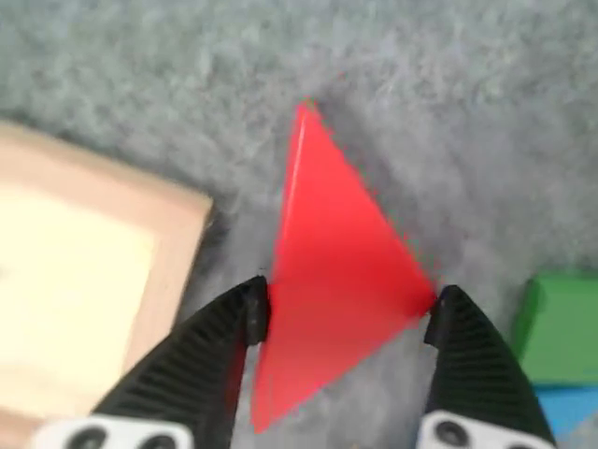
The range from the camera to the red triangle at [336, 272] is 11 cm.
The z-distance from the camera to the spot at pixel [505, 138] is 10 cm.
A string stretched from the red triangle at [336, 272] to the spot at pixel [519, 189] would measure 5 cm.
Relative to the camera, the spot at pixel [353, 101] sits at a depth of 10 cm.
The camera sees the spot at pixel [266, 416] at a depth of 13 cm.
